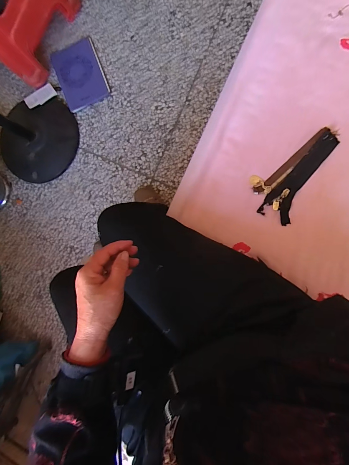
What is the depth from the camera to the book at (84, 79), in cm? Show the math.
Edge pixels: (68, 46), (92, 104)
Actual size parallel to the image plane ≈ 25.7 cm
Size in pixels = √((92 − 68)² + (104 − 46)²) = 63 px
Focal length ≈ 260 px
Depth = focal length × actual size ÷ size in pixels = 260 × 25.7 ÷ 63 = 106.1 cm
